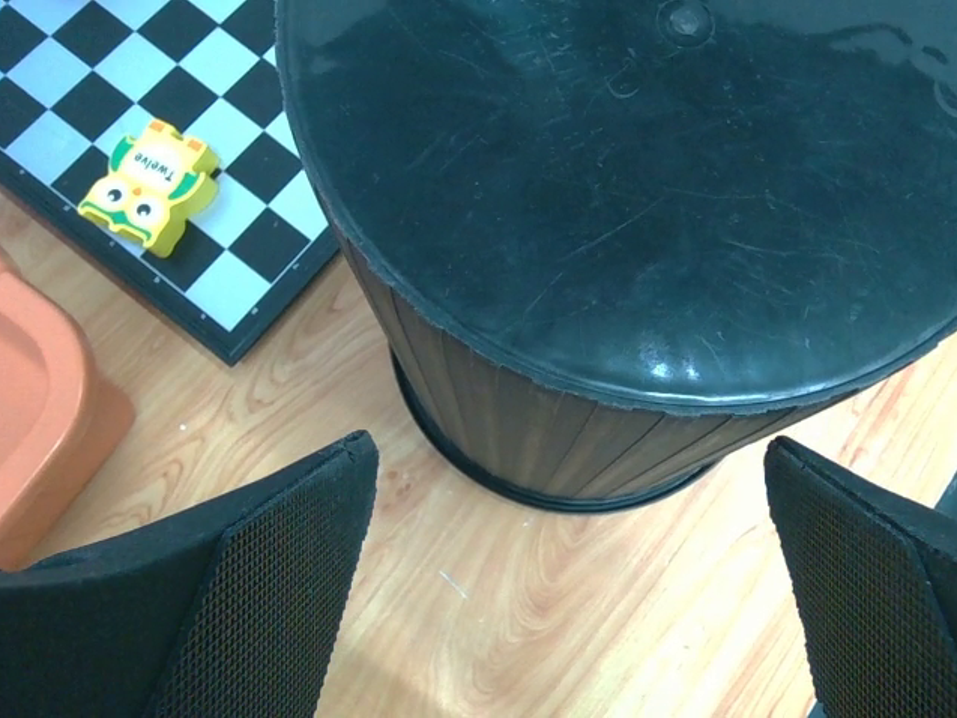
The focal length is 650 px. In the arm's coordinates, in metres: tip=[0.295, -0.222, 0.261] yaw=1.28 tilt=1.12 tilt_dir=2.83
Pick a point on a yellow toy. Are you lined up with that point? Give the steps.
Yellow toy: at (155, 188)
Going straight down, the gripper lands at: (564, 456)
Gap right in the image ≈ -0.232 m
Gap up in the image ≈ 0.162 m
Image right, in the arm's axes = (cos(yaw), sin(yaw)) = (cos(1.28), sin(1.28)) = (0.287, 0.958)
Image up, in the arm's axes = (-sin(yaw), cos(yaw)) = (-0.958, 0.287)
Move = gap right · image right + gap up · image up = -0.232 · (0.287, 0.958) + 0.162 · (-0.958, 0.287) = (-0.222, -0.176) m
Target = tip + move = (0.295, -0.222) + (-0.222, -0.176) = (0.073, -0.398) m
Distance to move = √((-0.222)² + (-0.176)²) = 0.283 m
Lined up (within 0.02 m)? 0.283 ≥ 0.02, so no
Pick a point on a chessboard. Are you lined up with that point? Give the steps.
Chessboard: at (53, 71)
Going straight down, the gripper lands at: (564, 456)
Gap right in the image ≈ -0.315 m
Gap up in the image ≈ 0.245 m
Image right, in the arm's axes = (cos(yaw), sin(yaw)) = (cos(1.28), sin(1.28)) = (0.287, 0.958)
Image up, in the arm's axes = (-sin(yaw), cos(yaw)) = (-0.958, 0.287)
Move = gap right · image right + gap up · image up = -0.315 · (0.287, 0.958) + 0.245 · (-0.958, 0.287) = (-0.325, -0.231) m
Target = tip + move = (0.295, -0.222) + (-0.325, -0.231) = (-0.030, -0.453) m
Distance to move = √((-0.325)² + (-0.231)²) = 0.399 m
Lined up (within 0.02 m)? 0.399 ≥ 0.02, so no
